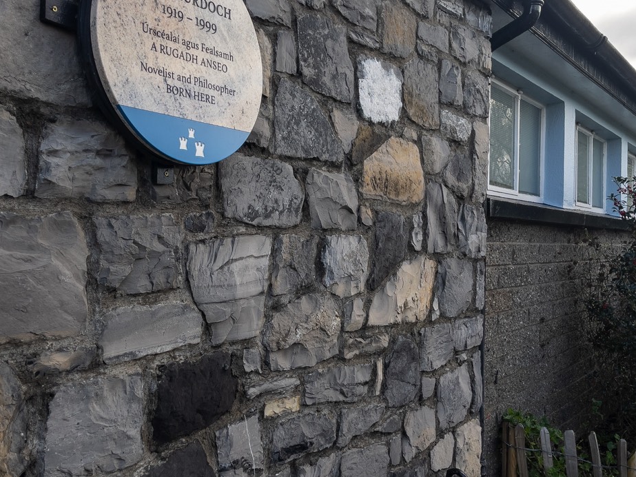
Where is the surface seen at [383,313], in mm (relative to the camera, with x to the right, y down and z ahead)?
(259, 297, 2349)

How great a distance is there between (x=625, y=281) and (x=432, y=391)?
3.06 m

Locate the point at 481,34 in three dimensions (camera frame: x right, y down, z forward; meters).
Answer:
(0.83, -1.04, 2.99)

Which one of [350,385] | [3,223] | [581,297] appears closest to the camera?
[3,223]

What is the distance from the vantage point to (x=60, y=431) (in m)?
1.39

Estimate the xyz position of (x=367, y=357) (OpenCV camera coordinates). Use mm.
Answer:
(190, 452, 2273)

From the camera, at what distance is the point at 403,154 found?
2446 mm

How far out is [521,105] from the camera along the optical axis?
4.62 metres

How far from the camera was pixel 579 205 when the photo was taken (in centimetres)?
566

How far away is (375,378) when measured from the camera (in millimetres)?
2306

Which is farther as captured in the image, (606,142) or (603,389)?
(606,142)

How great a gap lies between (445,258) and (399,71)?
86 cm

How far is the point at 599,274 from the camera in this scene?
200 inches

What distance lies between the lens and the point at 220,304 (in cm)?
175

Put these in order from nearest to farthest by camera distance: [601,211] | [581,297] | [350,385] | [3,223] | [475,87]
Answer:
[3,223] < [350,385] < [475,87] < [581,297] < [601,211]

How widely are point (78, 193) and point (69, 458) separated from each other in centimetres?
61

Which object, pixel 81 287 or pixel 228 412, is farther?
pixel 228 412

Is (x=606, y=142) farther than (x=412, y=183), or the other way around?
(x=606, y=142)

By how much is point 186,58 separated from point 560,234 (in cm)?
368

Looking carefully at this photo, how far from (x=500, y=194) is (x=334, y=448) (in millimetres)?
2649

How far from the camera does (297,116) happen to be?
199cm

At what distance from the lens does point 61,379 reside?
1.39 m

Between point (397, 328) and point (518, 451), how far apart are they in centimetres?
166
